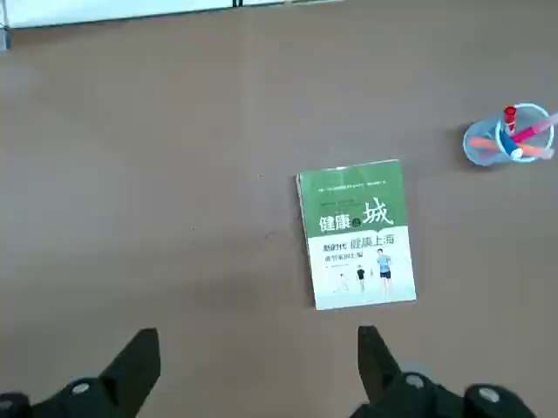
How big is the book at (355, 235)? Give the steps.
Actual span: about 23.6 cm
Edge pixels: (348, 167), (363, 304)
Span in pixels = sqrt((363 - 348)^2 + (304 - 167)^2) = 138 px
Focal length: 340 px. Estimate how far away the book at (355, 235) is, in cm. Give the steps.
Distance = focal length * actual span / span in pixels = 340 * 23.6 / 138 = 58.1 cm
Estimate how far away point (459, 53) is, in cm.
60.5
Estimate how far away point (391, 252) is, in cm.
57.7
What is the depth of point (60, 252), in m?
0.620
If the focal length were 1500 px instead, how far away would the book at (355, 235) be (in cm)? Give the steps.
Distance = focal length * actual span / span in pixels = 1500 * 23.6 / 138 = 256.5 cm
